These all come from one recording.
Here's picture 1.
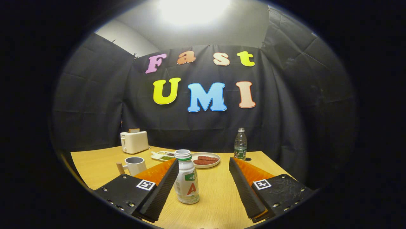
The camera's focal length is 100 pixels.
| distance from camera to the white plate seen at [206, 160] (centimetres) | 52.7 |
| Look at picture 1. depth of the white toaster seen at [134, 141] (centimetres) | 62.7 |
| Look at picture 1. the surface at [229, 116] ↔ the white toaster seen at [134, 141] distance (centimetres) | 81.5 |
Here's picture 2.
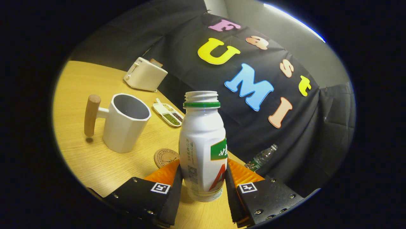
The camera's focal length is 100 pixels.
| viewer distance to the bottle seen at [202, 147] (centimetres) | 9.0 |
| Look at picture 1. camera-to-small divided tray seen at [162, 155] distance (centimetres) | 60.5 |
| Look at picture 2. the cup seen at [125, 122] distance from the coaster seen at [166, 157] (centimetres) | 15.5 |
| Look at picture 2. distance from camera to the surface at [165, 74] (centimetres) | 60.4 |
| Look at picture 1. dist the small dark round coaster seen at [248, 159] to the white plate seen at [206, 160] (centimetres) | 24.7 |
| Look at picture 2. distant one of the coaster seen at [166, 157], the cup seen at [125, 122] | coaster |
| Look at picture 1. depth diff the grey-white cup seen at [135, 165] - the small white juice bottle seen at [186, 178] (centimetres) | 7.5 |
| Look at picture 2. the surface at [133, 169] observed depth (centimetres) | 14.1 |
